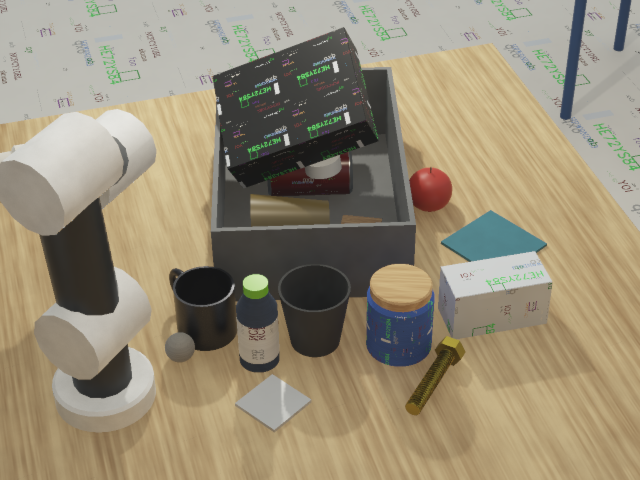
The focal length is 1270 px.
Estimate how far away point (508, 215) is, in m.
1.821
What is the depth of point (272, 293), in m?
1.678
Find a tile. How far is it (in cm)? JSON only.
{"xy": [491, 239], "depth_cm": 177.2}
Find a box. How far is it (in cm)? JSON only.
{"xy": [293, 108], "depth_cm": 174.5}
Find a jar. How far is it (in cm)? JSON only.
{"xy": [400, 315], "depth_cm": 152.8}
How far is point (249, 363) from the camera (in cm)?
157.6
